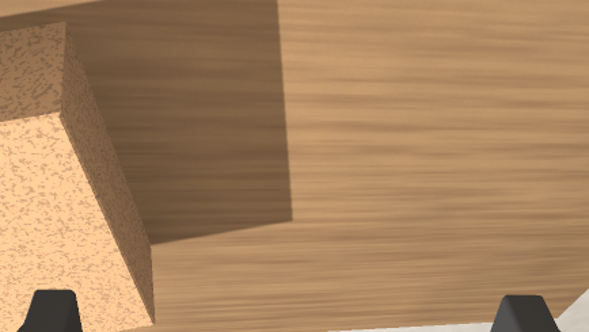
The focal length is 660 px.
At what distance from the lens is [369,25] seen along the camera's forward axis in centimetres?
22.1

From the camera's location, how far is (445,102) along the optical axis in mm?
258

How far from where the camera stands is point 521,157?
29.5 centimetres

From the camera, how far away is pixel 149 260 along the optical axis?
28.2cm

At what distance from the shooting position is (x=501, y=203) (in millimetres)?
321

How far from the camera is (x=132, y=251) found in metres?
0.242

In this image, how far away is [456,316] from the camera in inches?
16.14

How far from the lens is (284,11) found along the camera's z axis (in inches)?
8.25

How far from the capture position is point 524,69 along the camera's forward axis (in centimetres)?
25.2
